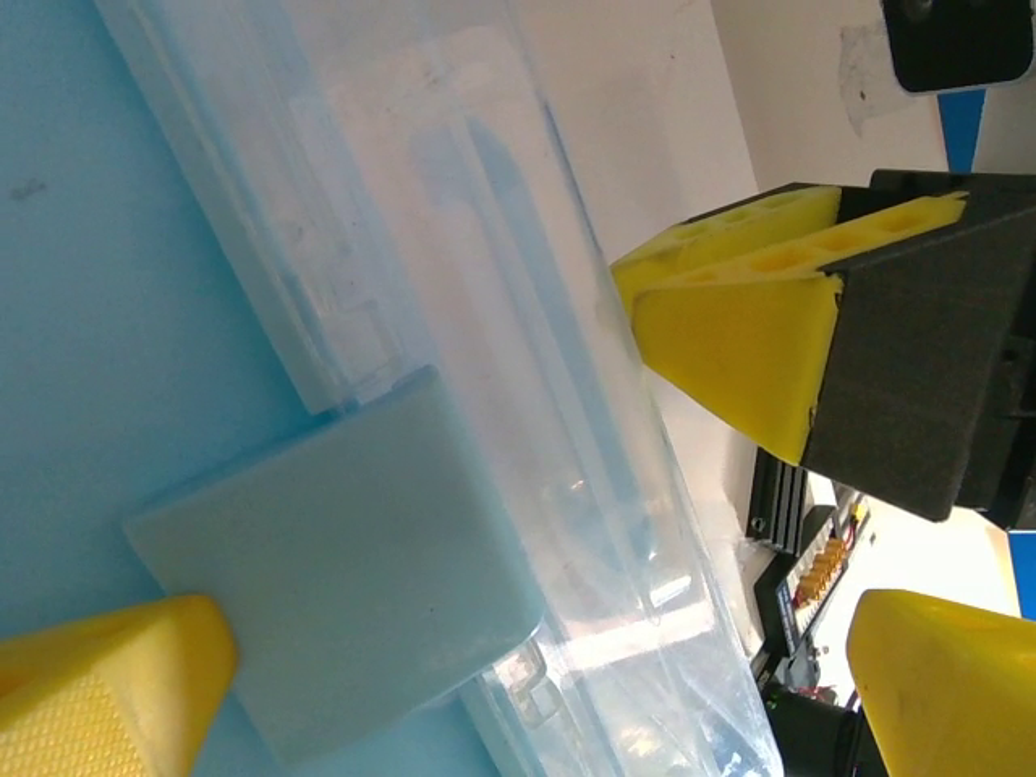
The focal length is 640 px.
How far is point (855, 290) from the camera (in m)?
0.106
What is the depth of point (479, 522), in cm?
10.9
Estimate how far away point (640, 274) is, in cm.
14.2
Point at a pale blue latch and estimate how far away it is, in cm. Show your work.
Position in the image: (358, 567)
Endpoints: (280, 446), (410, 711)
Apparent size = √((410 - 280)² + (711 - 446)²) = 295 px
Actual size ≈ 4.7 cm
Distance = focal length · actual size / apparent size = 640 · 4.7 / 295 = 10.2 cm
